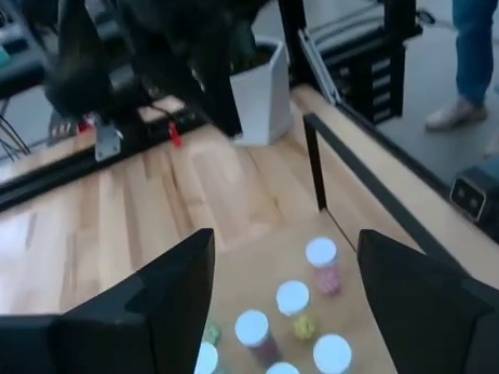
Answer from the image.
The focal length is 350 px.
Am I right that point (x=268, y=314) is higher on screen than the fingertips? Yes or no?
No
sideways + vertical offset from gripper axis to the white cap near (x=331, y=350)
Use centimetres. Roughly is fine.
4 cm to the right and 14 cm down
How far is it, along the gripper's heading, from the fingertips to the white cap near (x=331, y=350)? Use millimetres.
91 mm
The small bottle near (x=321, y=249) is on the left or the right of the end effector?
Right
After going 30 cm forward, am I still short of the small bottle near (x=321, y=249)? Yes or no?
No
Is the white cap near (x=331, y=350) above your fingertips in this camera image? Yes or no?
No
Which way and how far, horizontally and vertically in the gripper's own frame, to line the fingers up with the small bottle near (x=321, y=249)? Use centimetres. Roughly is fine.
5 cm to the right and 10 cm down
